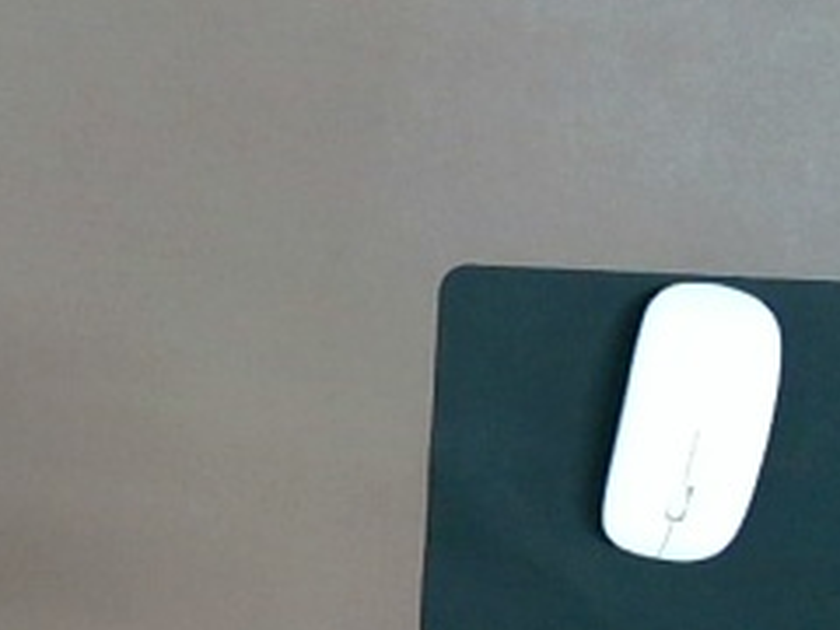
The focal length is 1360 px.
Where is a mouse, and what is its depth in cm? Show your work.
Location: (687, 425)
Opposite edges: (666, 559), (723, 288)
Size in the image = √((723 − 666)² + (559 − 288)²) = 277 px
Actual size ≈ 11.1 cm
Distance from the camera = focal length × actual size / size in the image = 1360 × 11.1 / 277 = 54.5 cm
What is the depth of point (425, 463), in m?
0.56
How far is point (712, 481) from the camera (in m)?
0.54
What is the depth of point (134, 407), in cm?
55.8
